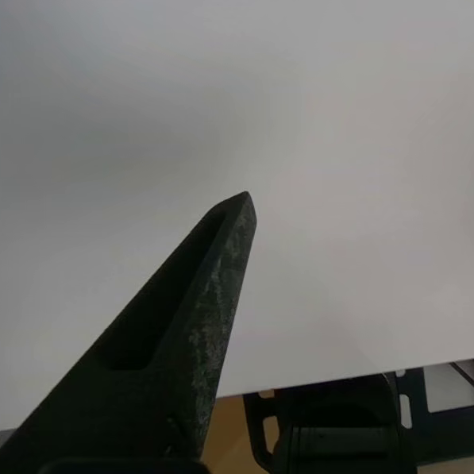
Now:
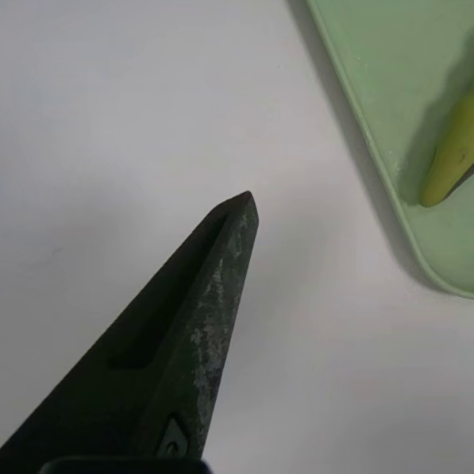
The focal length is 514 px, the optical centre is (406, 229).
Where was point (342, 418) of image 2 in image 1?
out of view
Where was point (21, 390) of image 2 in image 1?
[308, 21]
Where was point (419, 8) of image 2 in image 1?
out of view
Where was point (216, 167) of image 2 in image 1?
out of view
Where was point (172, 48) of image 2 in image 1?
out of view
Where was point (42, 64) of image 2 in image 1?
out of view
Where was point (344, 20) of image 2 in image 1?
out of view
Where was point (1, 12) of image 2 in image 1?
out of view
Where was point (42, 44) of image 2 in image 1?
out of view
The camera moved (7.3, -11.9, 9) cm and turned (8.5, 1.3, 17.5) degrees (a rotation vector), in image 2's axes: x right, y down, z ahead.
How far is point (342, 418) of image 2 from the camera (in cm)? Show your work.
In image 1: out of view, so can't triangulate
Depth ≈ 23.4 cm
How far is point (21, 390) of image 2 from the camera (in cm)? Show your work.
In image 1: (308, 21)
Lens distortion: too large to triangulate
Depth ≈ 21.2 cm
